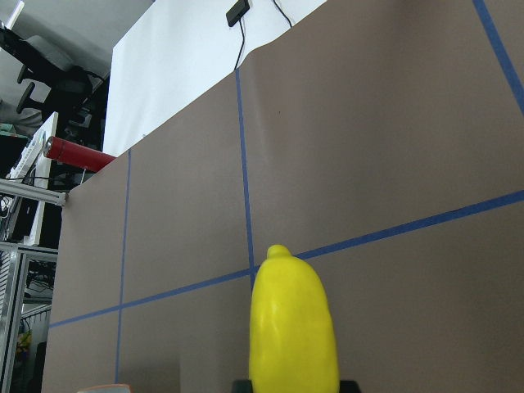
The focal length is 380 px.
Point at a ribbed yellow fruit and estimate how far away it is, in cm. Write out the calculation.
Location: (291, 335)
Edges: (250, 318), (331, 318)
Apparent size = 331 - 250 = 81 px
Actual size ≈ 3.7 cm
Depth = focal length × actual size / apparent size = 380 × 3.7 / 81 = 17.4 cm
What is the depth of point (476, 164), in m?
0.405
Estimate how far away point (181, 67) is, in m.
1.120
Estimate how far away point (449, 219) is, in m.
0.411
